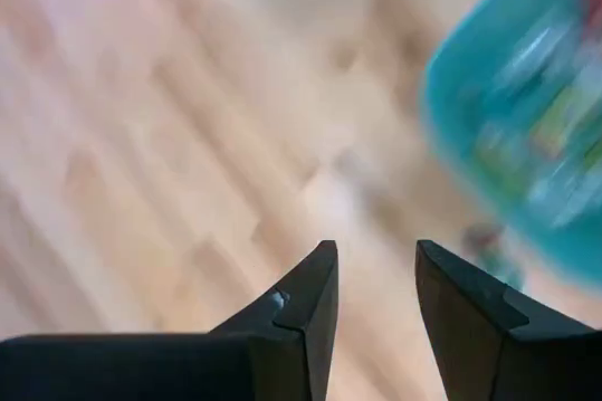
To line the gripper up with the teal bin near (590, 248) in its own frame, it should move 13 cm right and 5 cm down.
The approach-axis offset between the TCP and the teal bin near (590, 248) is 9 cm.
